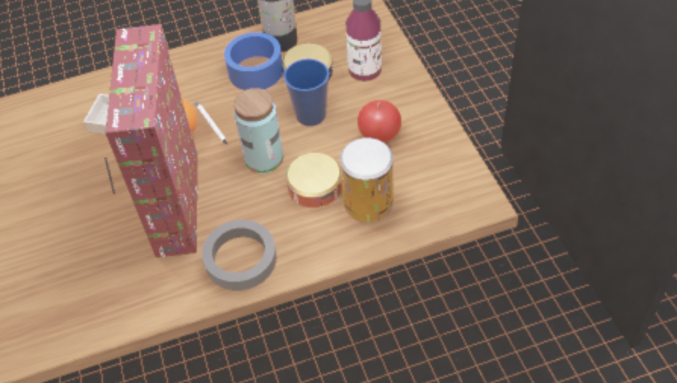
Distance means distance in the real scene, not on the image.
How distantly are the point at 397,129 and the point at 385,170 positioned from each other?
158 millimetres

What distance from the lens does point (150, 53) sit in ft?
3.509

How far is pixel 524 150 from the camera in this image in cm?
195.2

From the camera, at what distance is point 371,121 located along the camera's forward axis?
1274 millimetres

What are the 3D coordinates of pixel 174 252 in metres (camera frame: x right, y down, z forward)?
(-0.237, 0.088, 1.202)

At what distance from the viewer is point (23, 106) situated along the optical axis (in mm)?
1414

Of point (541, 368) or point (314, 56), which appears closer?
point (314, 56)

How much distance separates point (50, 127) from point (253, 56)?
0.370m

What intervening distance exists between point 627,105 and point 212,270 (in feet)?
2.565

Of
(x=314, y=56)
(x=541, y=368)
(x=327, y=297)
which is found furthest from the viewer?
(x=327, y=297)

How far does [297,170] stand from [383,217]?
0.482 feet

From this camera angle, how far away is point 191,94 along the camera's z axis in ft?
4.623

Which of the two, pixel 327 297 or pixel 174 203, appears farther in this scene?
pixel 327 297

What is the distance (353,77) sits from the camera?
4.623ft

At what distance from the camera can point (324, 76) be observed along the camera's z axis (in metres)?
1.311

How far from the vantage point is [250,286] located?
1167 mm

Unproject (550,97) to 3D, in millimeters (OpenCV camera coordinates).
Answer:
(436, -194, 1738)
